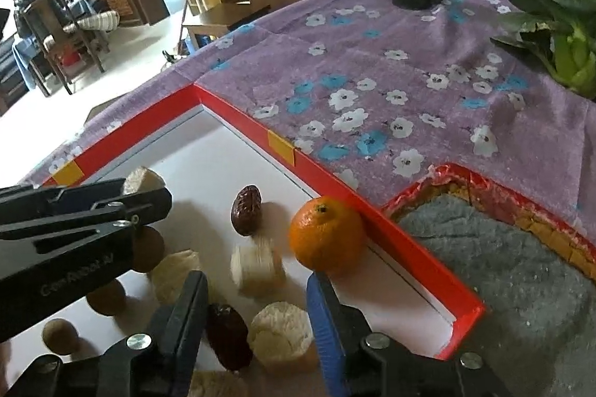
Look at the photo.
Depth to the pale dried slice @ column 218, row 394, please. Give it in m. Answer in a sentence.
It's roughly 0.106 metres from the lens.
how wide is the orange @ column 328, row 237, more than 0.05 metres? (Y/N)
N
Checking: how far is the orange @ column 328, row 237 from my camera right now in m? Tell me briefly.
Looks like 0.124 metres.
